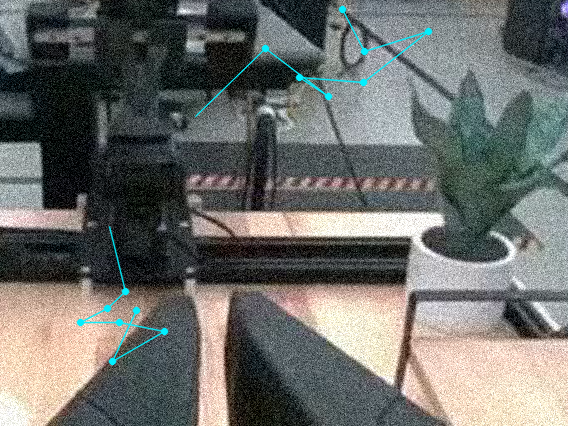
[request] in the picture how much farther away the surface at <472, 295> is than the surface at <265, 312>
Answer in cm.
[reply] 70.6 cm more distance.
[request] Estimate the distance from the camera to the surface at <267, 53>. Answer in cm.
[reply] The camera is 136.3 cm from the surface at <267, 53>.
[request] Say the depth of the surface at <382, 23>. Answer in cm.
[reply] 522.6 cm, roughly.
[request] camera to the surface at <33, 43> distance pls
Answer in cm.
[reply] Around 61.2 cm.
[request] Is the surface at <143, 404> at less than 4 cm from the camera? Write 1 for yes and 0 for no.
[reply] 0
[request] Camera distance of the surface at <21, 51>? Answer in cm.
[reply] 152.5 cm or so.
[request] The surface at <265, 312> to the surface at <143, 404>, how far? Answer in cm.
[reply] Looks like 2.9 cm.
